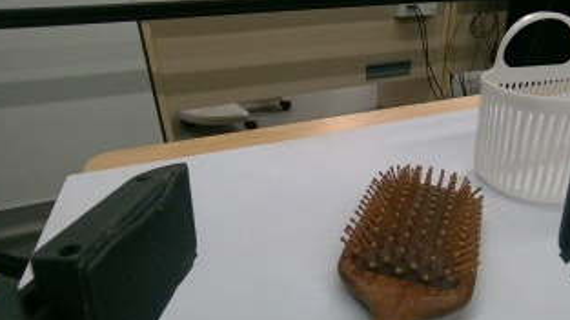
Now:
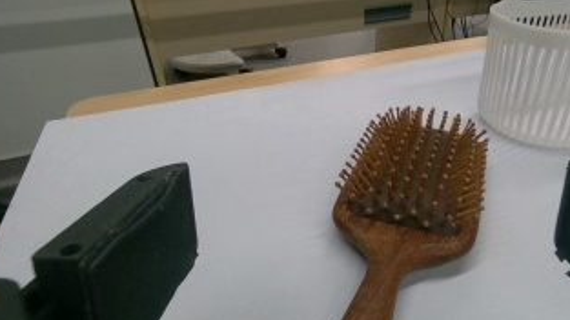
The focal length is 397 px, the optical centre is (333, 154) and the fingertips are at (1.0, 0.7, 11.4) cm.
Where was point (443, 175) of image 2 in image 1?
[441, 231]
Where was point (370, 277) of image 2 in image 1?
out of view
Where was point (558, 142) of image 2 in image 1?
[550, 198]
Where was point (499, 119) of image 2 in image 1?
[494, 176]
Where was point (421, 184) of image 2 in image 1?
[420, 240]
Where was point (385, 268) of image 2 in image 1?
out of view
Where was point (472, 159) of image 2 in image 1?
[468, 215]
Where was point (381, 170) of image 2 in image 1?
[383, 225]
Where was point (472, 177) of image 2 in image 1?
[468, 232]
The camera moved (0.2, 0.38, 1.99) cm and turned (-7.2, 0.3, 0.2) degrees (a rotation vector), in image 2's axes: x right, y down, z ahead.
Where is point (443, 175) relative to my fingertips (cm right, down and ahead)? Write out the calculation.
Match in image 1: (441, 231)
Lens distortion: small
With the camera's turn undone = (441, 231) rotated by (7.2, -0.3, -0.2) degrees = (437, 180)
Parallax in x = 437 - 443 = -6 px, too small to triangulate
Estimated depth ≈ 23.8 cm
Right of the camera = (x - centre x) * depth / focal length = (443 - 333) * 23.8 / 397 = 6.6 cm
Down from the camera = (y - centre y) * depth / focal length = (175 - 154) * 23.8 / 397 = 1.3 cm
From the fingertips = (right, down, depth) - fingertips = (6.6, 1.3, 23.8) - (1.0, 0.7, 11.4) = (5.6, 0.6, 12.4) cm
Would closing now pinch that exact spot? no
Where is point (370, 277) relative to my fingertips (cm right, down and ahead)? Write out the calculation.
Match in image 1: out of view, so can't triangulate
Estimated depth ≈ 19.0 cm
Right of the camera = (x - centre x) * depth / focal length = (370 - 333) * 19.0 / 397 = 1.8 cm
Down from the camera = (y - centre y) * depth / focal length = (277 - 154) * 19.0 / 397 = 5.9 cm
From the fingertips = (right, down, depth) - fingertips = (1.8, 5.9, 19.0) - (1.0, 0.7, 11.4) = (0.8, 5.2, 7.6) cm
Would closing now pinch that exact spot? no
